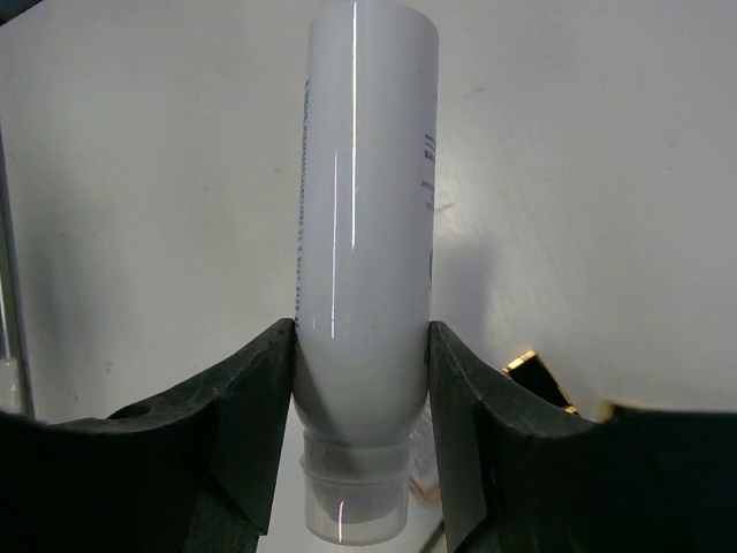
Question: is pixel (686, 97) nearer to camera compared to pixel (420, 65)
[A] No
[B] Yes
Answer: A

Question: is the camera less than 20 cm away from pixel (319, 300)
[A] No
[B] Yes
Answer: B

Question: camera to pixel (9, 211) distance pls
[A] 42.6 cm
[B] 91.9 cm
Answer: A

Question: How far is pixel (99, 350) from where the picture was taken?
[A] 55.3 cm
[B] 37.3 cm
Answer: B

Question: Would you say pixel (325, 188) or pixel (283, 289) is farther from the camera?
[A] pixel (283, 289)
[B] pixel (325, 188)
Answer: A

